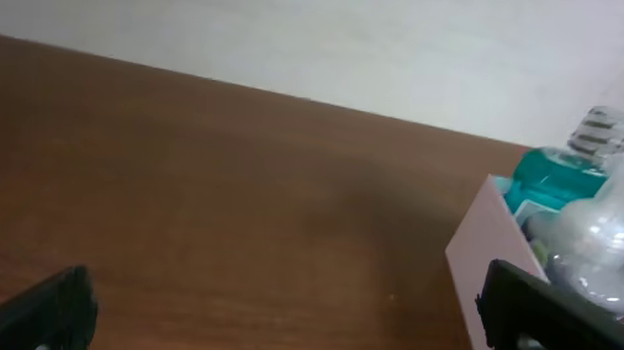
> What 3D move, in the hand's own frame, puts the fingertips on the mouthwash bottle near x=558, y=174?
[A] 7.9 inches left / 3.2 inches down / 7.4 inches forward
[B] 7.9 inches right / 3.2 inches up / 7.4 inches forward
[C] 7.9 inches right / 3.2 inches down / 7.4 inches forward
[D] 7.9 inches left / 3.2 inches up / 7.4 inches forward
C
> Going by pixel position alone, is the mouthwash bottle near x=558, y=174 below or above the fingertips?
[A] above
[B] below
A
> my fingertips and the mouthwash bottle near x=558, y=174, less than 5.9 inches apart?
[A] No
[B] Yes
A
